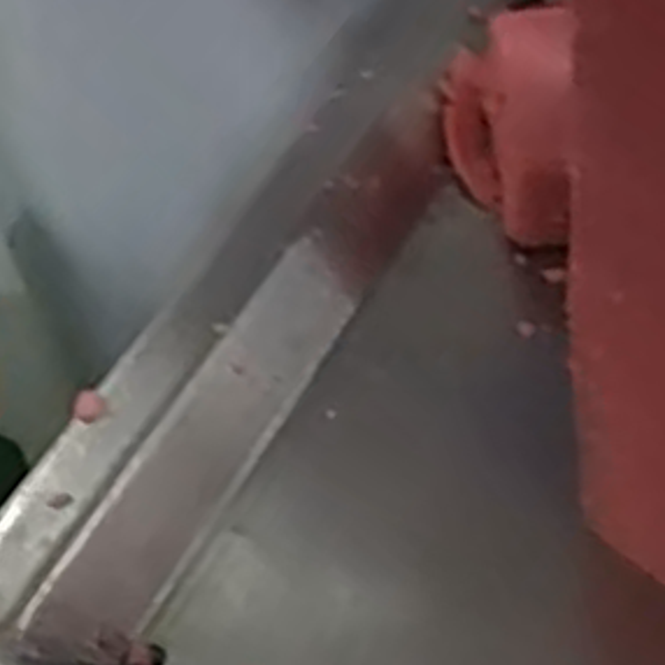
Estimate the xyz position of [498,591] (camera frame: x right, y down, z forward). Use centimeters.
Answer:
(4.8, 7.6, 40.2)

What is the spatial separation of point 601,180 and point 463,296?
190 mm

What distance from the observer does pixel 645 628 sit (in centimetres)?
37.9

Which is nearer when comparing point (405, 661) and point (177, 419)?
point (405, 661)

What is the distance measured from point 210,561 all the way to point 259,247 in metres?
0.29

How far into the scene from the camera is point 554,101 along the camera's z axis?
506 mm

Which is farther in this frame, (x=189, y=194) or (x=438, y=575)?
(x=189, y=194)

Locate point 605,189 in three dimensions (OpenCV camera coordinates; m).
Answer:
(0.060, -0.031, 0.306)

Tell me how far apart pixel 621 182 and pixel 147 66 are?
1.382 feet

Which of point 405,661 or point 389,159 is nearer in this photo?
point 405,661

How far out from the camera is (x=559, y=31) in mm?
516

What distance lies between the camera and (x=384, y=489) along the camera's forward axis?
439 millimetres

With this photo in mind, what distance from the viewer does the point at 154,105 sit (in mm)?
688

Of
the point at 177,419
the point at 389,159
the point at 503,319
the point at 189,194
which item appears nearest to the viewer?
the point at 177,419

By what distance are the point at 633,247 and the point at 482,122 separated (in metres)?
0.25

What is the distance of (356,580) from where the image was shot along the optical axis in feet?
1.34

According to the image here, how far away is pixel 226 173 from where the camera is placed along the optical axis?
675mm

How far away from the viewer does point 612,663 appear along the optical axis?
1.221 ft

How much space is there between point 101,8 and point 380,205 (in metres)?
0.23

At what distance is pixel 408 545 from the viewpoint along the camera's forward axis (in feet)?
1.38

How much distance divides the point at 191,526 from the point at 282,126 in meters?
0.27

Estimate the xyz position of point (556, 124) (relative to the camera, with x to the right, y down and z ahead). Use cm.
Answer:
(7.9, -7.3, 49.9)

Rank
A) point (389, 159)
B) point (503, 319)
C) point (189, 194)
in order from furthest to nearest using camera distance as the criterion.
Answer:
1. point (189, 194)
2. point (389, 159)
3. point (503, 319)
